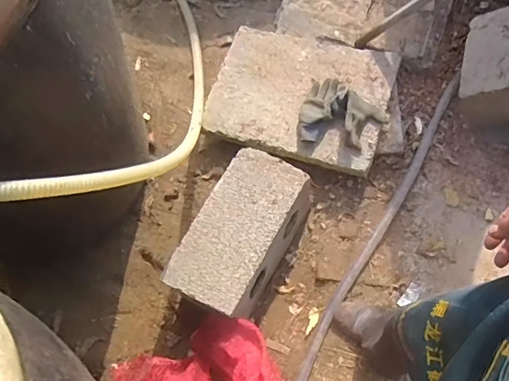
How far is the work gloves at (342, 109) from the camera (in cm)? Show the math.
Edges: (297, 117), (389, 117)
True size: about 25.3 cm
Apparent size = 389 - 297 = 92 px
Focal length: about 470 px
Distance from the camera = focal length * true size / apparent size = 470 * 25.3 / 92 = 129.2 cm
